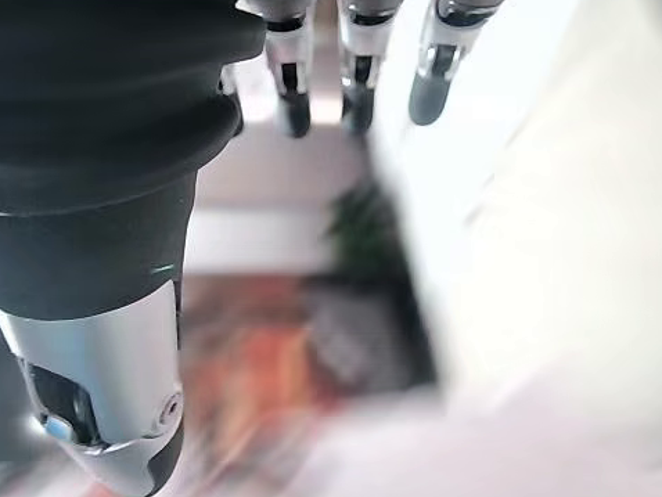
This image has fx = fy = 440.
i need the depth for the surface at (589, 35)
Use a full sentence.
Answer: The estimated depth of the surface at (589, 35) from the camera is 499 mm.
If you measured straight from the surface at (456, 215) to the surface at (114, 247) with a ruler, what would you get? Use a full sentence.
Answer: Taking depth into account, the surface at (456, 215) and the surface at (114, 247) are 841 mm apart.
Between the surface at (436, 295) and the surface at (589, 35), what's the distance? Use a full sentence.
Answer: The segment joining the surface at (436, 295) and the surface at (589, 35) has a length of 561 mm.
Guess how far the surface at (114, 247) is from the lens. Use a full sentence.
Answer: The depth of the surface at (114, 247) is 52 mm.
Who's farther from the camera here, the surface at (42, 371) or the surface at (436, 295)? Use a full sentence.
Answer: In this photo, of the surface at (42, 371) and the surface at (436, 295), the more distant one is the surface at (436, 295).
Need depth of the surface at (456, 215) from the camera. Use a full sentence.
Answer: The distance from the camera to the surface at (456, 215) is 849 mm.
